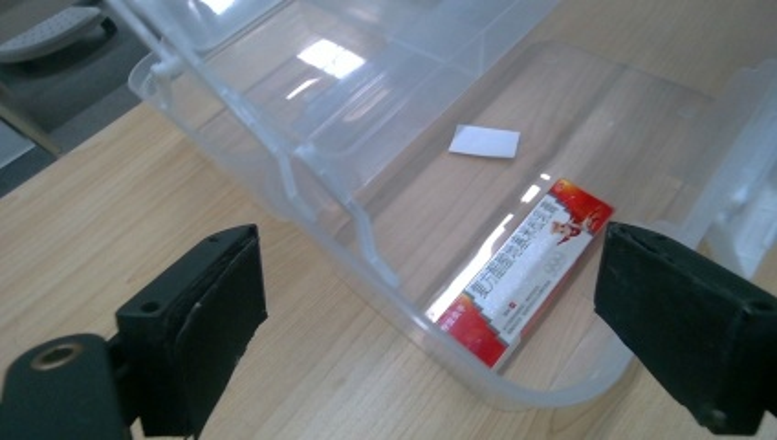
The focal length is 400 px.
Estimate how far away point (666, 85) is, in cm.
33.4
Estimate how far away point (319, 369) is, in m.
0.253
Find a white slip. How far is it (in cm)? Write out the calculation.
Location: (484, 142)
Edge pixels: (453, 138), (518, 146)
Size in pixels = sqrt((518 - 453)^2 + (146 - 138)^2) = 65 px
Real size ≈ 5.3 cm
Distance from the camera = focal length * real size / size in pixels = 400 * 5.3 / 65 = 32.6 cm
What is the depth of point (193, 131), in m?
0.384
